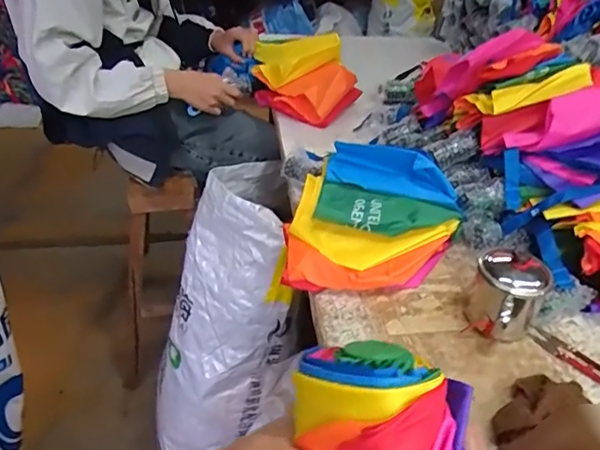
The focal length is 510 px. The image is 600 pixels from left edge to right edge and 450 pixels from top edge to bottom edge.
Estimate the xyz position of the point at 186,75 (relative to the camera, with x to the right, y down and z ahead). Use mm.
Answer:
(-241, -318, 1086)

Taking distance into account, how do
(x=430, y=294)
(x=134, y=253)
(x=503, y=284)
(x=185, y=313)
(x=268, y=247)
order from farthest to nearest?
(x=134, y=253) → (x=185, y=313) → (x=268, y=247) → (x=430, y=294) → (x=503, y=284)

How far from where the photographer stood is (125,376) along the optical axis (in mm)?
1468

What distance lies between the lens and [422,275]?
68.8 cm

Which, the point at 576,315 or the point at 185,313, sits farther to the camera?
the point at 185,313

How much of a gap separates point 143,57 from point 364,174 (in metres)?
0.624

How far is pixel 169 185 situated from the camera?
45.10 inches

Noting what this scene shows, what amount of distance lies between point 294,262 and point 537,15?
1028 mm

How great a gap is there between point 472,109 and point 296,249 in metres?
0.383

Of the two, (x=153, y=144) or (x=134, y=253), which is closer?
(x=153, y=144)

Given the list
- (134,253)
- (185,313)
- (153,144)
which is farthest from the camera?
(134,253)

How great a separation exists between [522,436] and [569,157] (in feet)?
1.363

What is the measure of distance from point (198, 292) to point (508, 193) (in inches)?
21.29

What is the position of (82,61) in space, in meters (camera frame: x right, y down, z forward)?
(-0.420, -0.315, 0.985)

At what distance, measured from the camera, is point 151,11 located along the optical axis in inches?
48.64

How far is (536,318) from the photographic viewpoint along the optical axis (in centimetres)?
64.2

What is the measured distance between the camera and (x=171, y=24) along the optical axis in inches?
51.26

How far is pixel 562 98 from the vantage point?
756 millimetres

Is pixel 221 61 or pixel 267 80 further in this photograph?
pixel 221 61

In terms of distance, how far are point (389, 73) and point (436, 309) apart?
1182mm

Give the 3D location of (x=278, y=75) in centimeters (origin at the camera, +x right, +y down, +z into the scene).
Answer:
(-4.9, -33.2, 113.4)

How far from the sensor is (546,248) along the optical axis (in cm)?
69.0

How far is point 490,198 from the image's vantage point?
0.753 m
